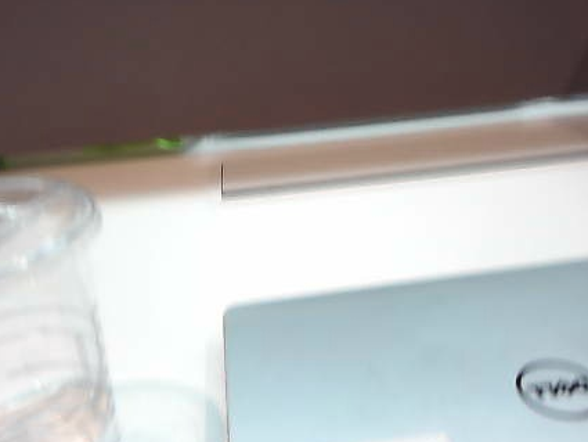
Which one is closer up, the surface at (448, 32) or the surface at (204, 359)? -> the surface at (204, 359)
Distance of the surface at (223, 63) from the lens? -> about 657 mm
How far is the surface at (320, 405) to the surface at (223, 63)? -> about 447 mm
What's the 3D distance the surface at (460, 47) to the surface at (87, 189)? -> about 419 mm
